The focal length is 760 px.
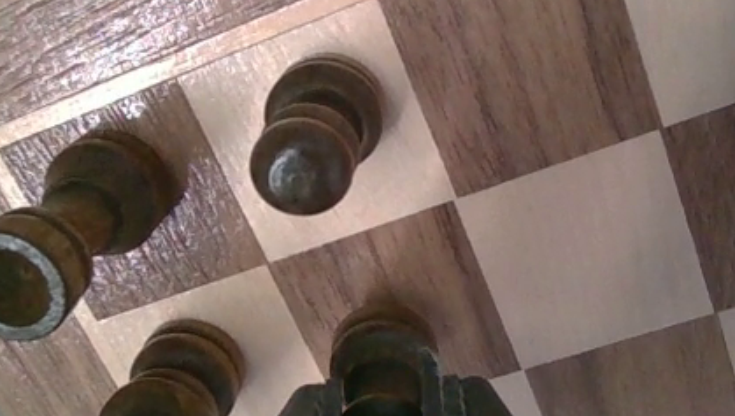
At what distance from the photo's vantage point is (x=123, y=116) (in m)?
0.11

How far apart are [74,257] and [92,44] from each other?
34 mm

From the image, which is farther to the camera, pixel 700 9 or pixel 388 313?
pixel 388 313

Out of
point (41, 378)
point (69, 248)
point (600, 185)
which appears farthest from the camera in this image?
point (41, 378)

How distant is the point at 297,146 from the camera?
3.12 inches

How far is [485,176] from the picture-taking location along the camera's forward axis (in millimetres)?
106

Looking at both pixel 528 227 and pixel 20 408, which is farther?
pixel 20 408

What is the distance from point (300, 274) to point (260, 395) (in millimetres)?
24

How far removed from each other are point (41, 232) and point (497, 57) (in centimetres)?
6.0

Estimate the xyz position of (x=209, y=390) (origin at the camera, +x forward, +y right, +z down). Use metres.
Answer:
(0.113, -0.023, 0.027)

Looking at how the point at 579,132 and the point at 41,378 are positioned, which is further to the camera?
the point at 41,378

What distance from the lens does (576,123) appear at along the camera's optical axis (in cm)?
10.2

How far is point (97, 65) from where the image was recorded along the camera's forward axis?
0.10 metres

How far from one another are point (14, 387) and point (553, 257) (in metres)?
0.09

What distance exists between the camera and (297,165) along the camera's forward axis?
0.08 meters

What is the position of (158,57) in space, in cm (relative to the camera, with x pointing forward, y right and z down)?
(10.3, -2.9, -2.1)

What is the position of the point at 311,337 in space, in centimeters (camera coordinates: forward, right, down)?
(11.9, -0.9, 2.0)

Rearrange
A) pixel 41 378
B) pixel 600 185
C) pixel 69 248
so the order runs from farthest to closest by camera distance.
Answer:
pixel 41 378
pixel 600 185
pixel 69 248

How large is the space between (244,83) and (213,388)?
4.5 centimetres

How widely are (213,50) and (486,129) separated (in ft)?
0.13

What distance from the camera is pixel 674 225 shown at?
0.11m

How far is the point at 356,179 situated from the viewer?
108 millimetres

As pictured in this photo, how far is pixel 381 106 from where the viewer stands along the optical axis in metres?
0.10
